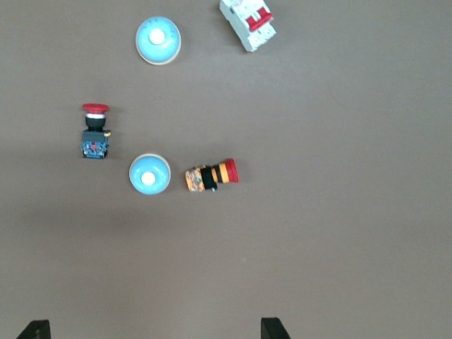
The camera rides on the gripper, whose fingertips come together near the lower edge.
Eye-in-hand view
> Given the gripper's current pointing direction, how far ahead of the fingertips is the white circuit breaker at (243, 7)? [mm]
312 mm
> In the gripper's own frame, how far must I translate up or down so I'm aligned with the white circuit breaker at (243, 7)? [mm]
up 259 mm
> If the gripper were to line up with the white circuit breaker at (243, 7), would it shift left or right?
right
